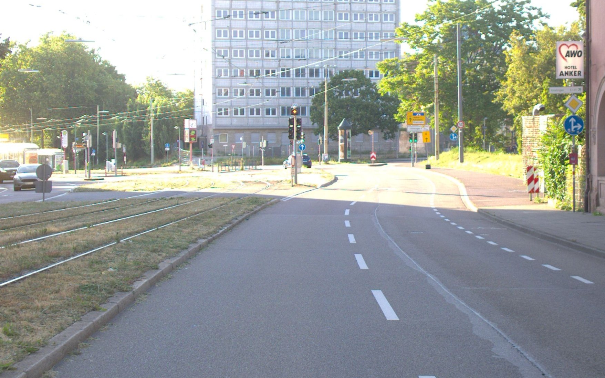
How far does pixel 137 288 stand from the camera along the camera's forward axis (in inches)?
535

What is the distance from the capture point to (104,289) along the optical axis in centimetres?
1290

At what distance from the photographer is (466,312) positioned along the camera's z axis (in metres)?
12.7

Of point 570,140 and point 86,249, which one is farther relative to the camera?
point 570,140

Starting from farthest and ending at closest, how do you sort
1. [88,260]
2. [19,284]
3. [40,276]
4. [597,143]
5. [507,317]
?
1. [597,143]
2. [88,260]
3. [40,276]
4. [19,284]
5. [507,317]

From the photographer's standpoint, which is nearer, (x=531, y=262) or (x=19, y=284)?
(x=19, y=284)

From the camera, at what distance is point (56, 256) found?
673 inches

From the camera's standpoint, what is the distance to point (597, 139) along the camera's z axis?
114 ft

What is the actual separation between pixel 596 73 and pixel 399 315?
23.9 metres

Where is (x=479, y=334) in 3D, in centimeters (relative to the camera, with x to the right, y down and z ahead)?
(166, 136, 1106)

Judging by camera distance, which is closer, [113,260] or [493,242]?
[113,260]

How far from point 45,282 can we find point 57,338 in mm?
3942

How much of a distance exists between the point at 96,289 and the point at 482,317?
4.16 m

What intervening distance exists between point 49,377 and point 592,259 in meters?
14.4

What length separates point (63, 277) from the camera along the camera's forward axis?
14.1 metres

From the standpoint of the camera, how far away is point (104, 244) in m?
19.3

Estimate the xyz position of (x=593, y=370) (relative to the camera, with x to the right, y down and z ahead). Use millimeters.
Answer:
(2240, 1390, 9108)

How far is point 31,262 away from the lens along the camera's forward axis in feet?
52.9

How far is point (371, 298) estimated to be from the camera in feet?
46.2

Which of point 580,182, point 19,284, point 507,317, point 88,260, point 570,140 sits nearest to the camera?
point 507,317

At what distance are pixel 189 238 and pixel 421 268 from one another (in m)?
5.49

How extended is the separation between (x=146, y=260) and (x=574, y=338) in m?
7.92

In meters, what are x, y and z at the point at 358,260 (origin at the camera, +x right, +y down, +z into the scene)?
(0.94, 1.20, 19.94)
